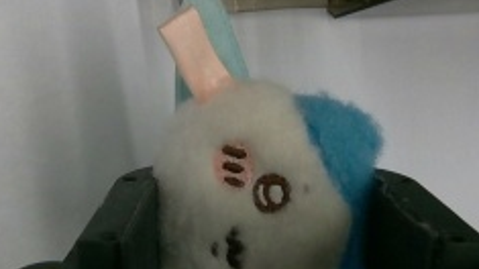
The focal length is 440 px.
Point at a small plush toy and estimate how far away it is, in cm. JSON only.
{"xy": [265, 159], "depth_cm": 7.7}
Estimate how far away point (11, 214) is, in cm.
13.3
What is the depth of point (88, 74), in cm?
13.9
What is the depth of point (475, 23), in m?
0.222
